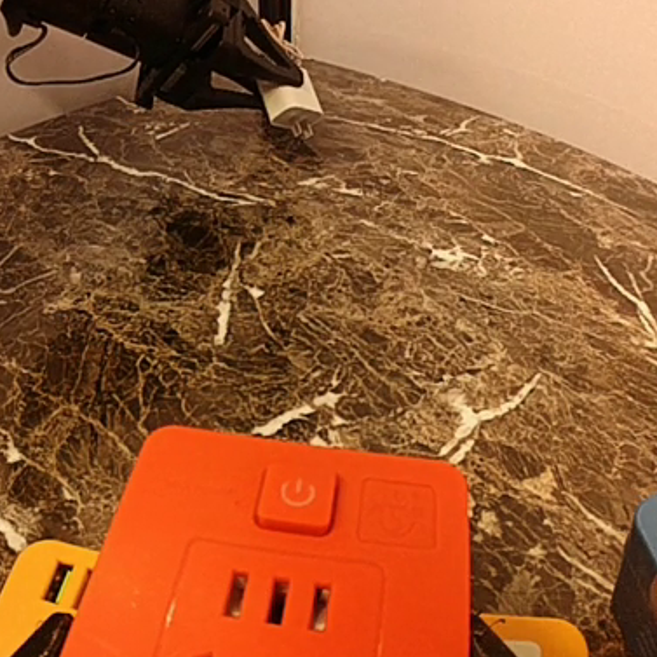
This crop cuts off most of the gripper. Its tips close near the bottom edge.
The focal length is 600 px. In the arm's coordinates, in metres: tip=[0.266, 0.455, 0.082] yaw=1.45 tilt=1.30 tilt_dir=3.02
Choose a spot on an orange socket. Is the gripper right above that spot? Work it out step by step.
Orange socket: at (272, 614)
Going straight down, the gripper lands at: (264, 650)
Gap right in the picture: about 0.001 m
Gap up in the picture: about -0.001 m
Picture right, in the arm's axes = (cos(yaw), sin(yaw)) = (cos(1.45), sin(1.45)) = (0.121, 0.993)
Picture up, in the arm's axes = (-sin(yaw), cos(yaw)) = (-0.993, 0.121)
Move = gap right * picture right + gap up * picture up = 0.001 * (0.121, 0.993) + (-0.001) * (-0.993, 0.121) = (0.001, 0.001) m
Target = tip + move = (0.266, 0.455) + (0.001, 0.001) = (0.267, 0.456) m
Length of the move = sqrt(0.001^2 + 0.001^2) = 0.001 m
Lined up (within 0.02 m)? 0.001 < 0.02, so yes
